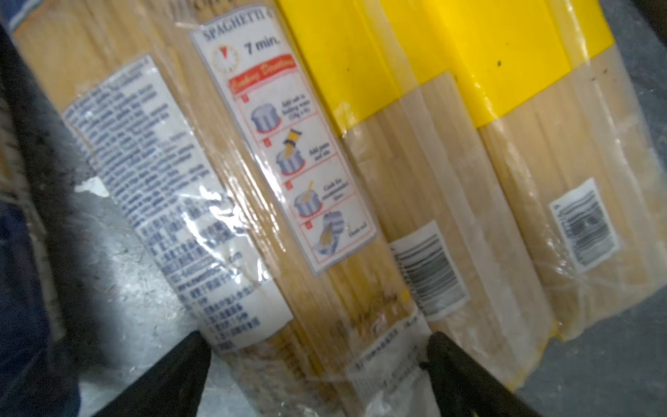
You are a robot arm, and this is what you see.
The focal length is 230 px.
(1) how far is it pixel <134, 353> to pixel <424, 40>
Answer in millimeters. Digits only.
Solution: 174
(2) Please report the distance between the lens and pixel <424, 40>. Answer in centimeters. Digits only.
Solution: 9.7
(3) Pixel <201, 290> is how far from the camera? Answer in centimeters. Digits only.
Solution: 7.8
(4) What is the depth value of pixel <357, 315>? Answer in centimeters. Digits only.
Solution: 8.0
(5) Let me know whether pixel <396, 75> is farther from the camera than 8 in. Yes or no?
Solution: No
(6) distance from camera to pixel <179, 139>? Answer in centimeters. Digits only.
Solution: 7.1
